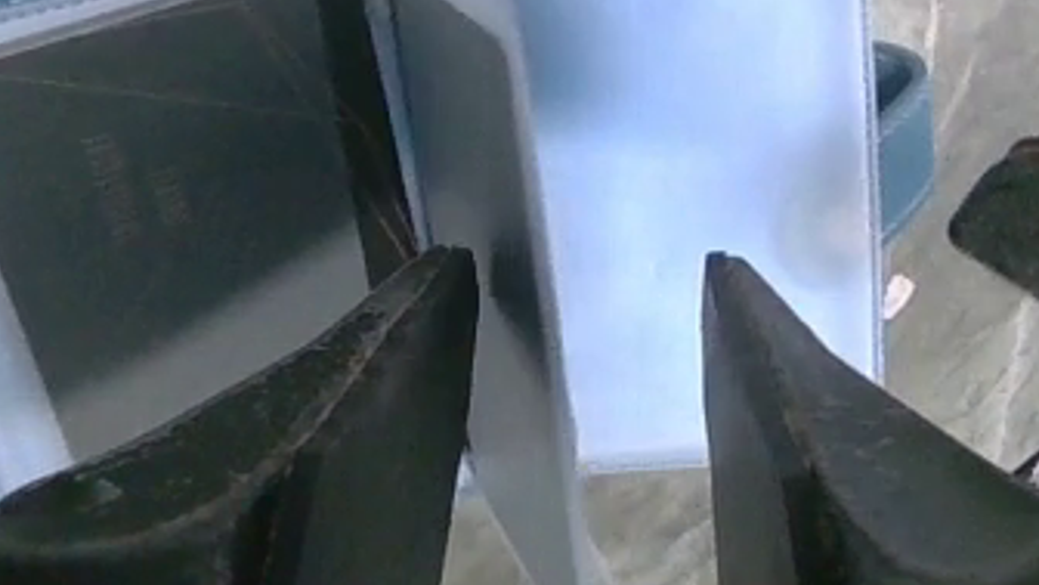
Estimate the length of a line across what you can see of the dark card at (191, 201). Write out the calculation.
Real size ≈ 5.2 cm
Edge pixels: (2, 271), (389, 130)
Size in the image = √((389 − 2)² + (271 − 130)²) = 412 px
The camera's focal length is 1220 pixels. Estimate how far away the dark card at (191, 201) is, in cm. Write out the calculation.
Depth = focal length × real size / size in the image = 1220 × 5.2 / 412 = 15.4 cm
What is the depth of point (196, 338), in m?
0.162
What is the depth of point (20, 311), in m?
0.147
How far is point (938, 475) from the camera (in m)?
0.081
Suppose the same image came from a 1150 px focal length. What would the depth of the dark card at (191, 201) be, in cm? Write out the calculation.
Depth = focal length × real size / size in the image = 1150 × 5.2 / 412 = 14.5 cm
